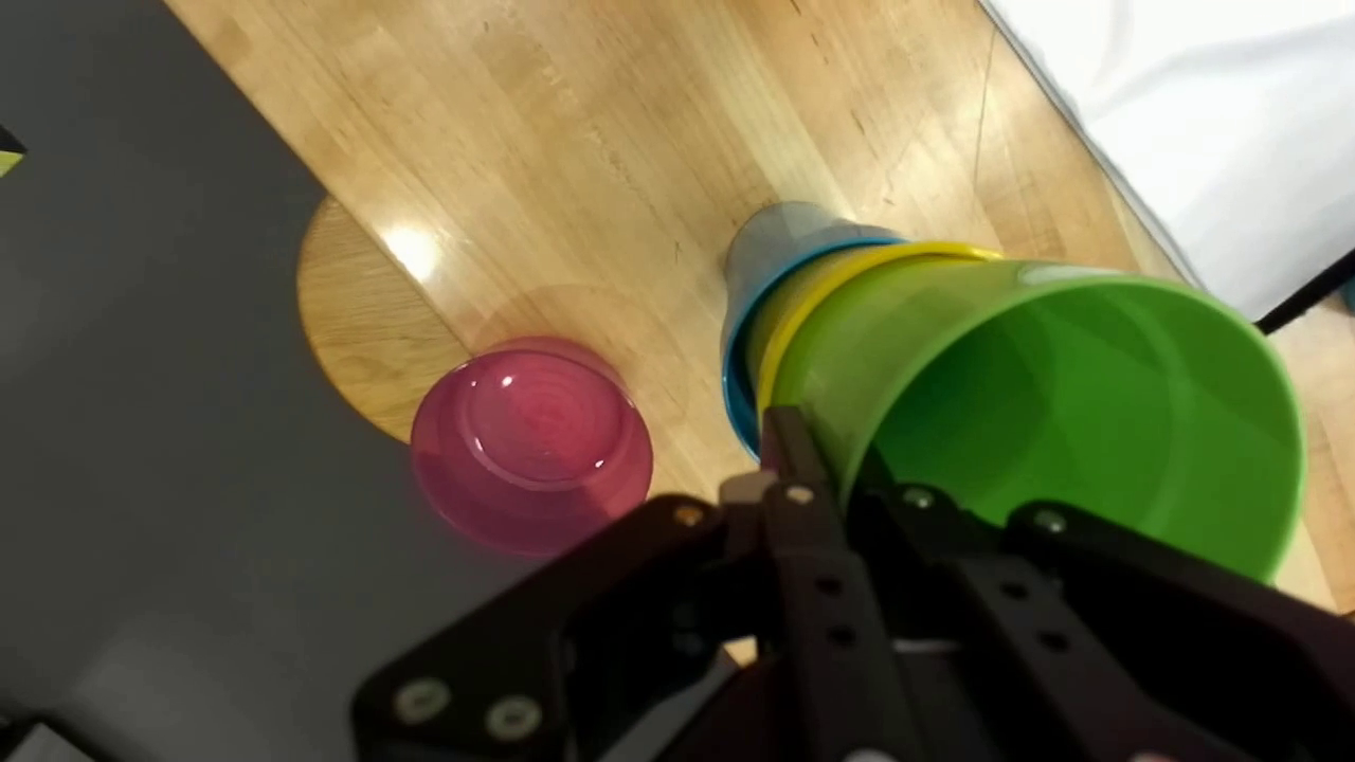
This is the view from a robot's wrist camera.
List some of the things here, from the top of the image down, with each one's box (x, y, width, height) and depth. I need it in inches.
- white cloth: [981, 0, 374, 320]; 13.9 in
- pink bowl: [411, 337, 242, 219]; 17.0 in

